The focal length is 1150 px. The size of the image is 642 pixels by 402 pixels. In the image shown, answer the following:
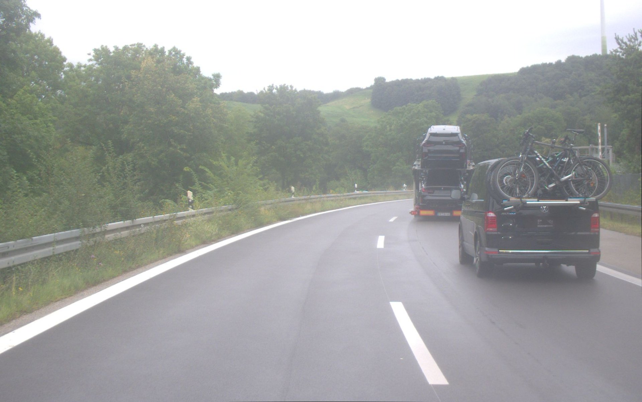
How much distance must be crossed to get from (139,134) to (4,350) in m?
52.4

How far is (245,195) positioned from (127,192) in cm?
1521

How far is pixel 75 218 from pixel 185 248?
21.1 feet

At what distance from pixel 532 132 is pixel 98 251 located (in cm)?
656

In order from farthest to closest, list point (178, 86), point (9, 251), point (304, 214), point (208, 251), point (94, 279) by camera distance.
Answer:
point (178, 86) → point (304, 214) → point (208, 251) → point (94, 279) → point (9, 251)

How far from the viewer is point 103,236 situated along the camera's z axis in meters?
18.5

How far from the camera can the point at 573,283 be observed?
54.3 feet

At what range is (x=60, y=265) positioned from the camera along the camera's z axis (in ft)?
51.7

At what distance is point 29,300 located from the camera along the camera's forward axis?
12.9 meters

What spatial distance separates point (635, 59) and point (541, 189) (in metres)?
60.2

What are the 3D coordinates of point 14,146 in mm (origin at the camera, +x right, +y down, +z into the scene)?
(-10498, -1719, 39533)

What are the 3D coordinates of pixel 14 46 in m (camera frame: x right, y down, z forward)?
(-10.49, -5.15, 39.46)

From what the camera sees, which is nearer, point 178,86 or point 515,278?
point 515,278

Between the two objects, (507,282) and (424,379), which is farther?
(507,282)

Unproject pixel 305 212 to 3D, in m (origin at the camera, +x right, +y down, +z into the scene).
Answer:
(-0.53, 0.65, 46.77)

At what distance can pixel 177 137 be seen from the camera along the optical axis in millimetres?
55662

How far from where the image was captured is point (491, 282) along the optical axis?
1674 cm

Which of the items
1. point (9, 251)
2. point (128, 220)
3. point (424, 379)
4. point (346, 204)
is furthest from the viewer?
point (346, 204)

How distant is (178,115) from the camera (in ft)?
179

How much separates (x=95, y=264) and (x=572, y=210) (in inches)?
275

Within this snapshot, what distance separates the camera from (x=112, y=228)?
1923 cm

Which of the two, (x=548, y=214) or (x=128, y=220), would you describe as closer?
(x=548, y=214)

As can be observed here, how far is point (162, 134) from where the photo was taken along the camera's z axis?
55.6 m
